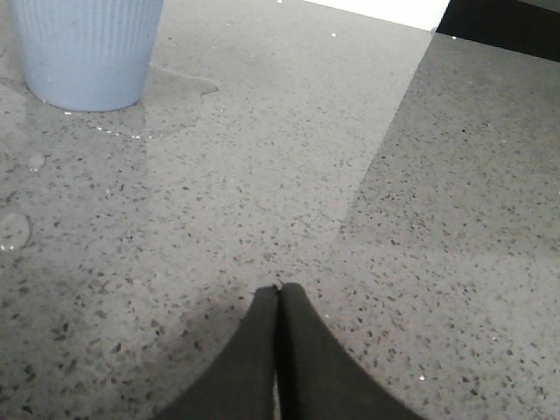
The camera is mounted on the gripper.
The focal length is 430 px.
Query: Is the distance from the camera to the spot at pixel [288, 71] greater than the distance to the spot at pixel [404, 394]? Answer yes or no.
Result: yes
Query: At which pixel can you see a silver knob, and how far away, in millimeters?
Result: no silver knob in this image
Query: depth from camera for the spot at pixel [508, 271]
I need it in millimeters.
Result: 206
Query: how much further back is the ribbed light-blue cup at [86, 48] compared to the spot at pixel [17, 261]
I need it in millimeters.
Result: 53
